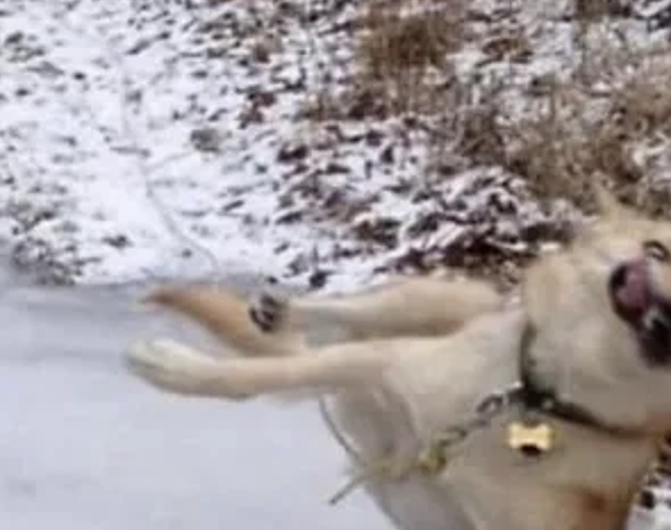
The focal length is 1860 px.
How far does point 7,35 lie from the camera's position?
9.34 metres

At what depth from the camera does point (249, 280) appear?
20.5ft

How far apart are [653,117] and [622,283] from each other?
3727 mm

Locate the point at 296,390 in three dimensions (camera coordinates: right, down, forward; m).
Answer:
(-0.08, 0.24, 3.65)

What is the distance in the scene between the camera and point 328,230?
6.56 m

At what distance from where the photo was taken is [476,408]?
3409 millimetres

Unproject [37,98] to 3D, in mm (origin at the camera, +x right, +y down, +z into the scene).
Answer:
(-1347, -752, 8316)

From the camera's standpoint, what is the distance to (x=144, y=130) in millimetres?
7874

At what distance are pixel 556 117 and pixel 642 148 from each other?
0.35 m

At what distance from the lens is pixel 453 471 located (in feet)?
11.1

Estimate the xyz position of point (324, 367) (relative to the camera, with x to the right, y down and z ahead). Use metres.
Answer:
(-0.02, 0.20, 3.60)

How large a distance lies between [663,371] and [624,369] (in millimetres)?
64

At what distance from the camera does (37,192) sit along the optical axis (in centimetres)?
712

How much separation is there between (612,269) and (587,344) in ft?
0.45

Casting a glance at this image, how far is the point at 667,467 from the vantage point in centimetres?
480

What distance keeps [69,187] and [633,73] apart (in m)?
2.22

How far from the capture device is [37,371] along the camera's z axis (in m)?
5.46
